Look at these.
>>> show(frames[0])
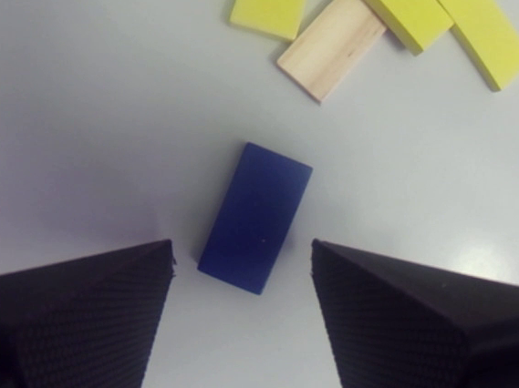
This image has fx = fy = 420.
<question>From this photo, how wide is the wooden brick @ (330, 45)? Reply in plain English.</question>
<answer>In reality, the wooden brick @ (330, 45) is 1.9 cm wide.</answer>
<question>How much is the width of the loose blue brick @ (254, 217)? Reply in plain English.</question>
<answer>Edge to edge, the loose blue brick @ (254, 217) spans 2.1 cm.</answer>
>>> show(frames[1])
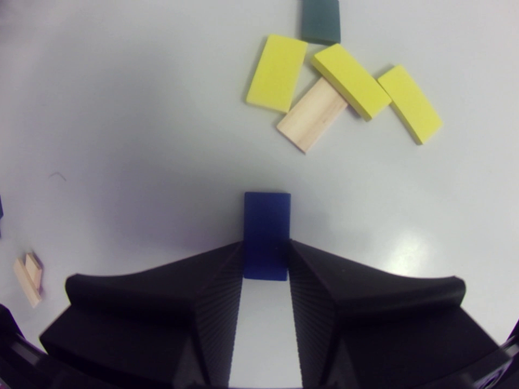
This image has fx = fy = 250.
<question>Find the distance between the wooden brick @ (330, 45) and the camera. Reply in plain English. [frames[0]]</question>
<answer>The distance from the camera to the wooden brick @ (330, 45) is 12.4 cm.</answer>
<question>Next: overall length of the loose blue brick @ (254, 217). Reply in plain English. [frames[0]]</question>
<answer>Tip to tip, the loose blue brick @ (254, 217) measures about 4.1 cm.</answer>
